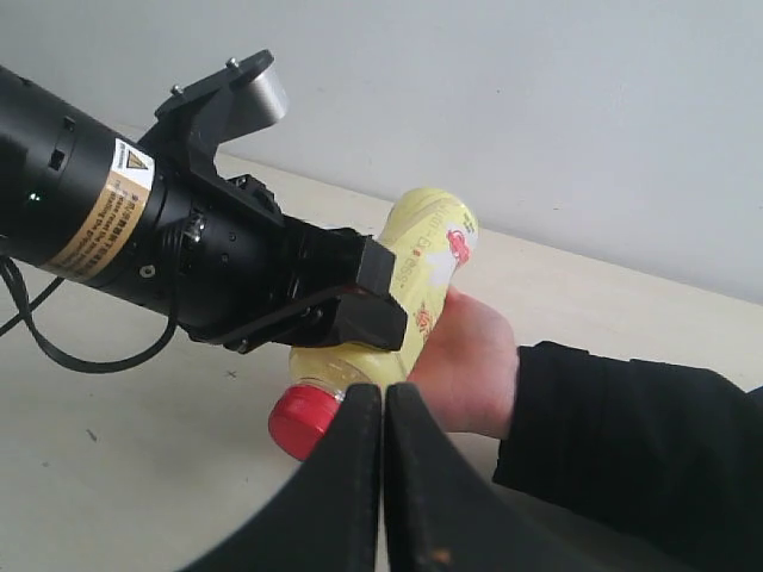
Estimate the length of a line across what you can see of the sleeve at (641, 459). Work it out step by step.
Actual size ≈ 9.1 cm
Edge pixels: (626, 532), (661, 364)
Size in the image = √((661 − 626)² + (532 − 364)²) = 172 px
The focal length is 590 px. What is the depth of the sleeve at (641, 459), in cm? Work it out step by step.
Distance from the camera = focal length × actual size ÷ size in the image = 590 × 9.1 ÷ 172 = 31.2 cm
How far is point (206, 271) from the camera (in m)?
0.240
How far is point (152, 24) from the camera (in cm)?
83.9
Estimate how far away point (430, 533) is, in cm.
6.8
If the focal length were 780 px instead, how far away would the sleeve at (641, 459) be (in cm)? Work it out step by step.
Distance from the camera = focal length × actual size ÷ size in the image = 780 × 9.1 ÷ 172 = 41.3 cm
